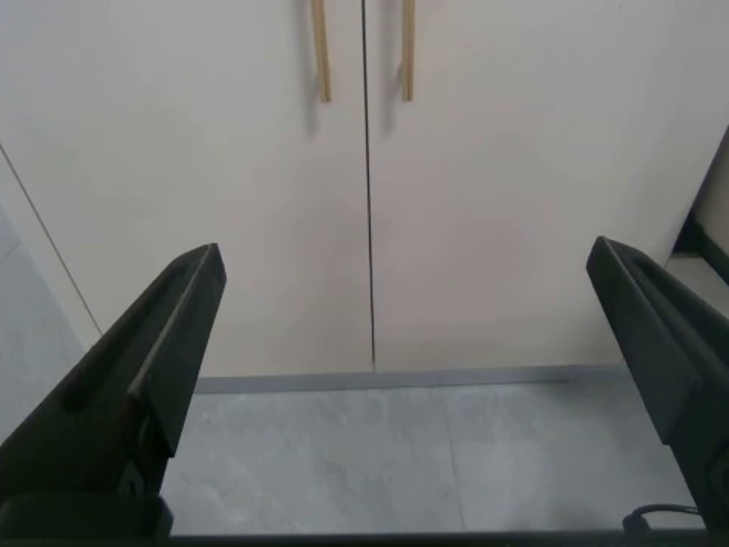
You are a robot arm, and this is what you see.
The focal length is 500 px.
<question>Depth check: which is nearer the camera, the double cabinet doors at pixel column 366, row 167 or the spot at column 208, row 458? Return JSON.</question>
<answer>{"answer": "double cabinet doors at pixel column 366, row 167"}</answer>
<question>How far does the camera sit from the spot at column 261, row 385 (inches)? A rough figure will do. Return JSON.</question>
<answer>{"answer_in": 35}</answer>
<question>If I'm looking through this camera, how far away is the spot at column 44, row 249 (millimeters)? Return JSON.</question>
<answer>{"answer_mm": 634}</answer>
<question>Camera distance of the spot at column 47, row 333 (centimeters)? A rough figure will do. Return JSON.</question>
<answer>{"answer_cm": 66}</answer>
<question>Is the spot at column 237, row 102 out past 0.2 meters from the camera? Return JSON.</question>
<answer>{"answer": true}</answer>
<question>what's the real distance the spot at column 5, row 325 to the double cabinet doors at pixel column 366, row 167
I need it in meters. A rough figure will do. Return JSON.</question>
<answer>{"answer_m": 0.47}</answer>
